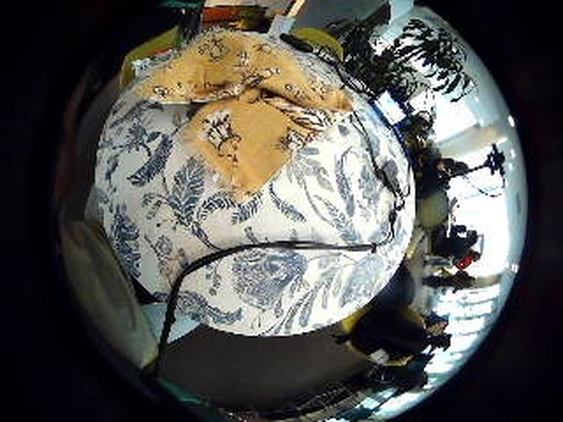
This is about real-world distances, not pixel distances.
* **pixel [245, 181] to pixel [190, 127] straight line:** 0.100 meters.
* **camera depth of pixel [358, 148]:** 0.240 meters.
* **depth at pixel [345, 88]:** 0.302 meters.
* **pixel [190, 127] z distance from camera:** 0.123 meters.
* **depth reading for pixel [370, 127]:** 0.289 meters.
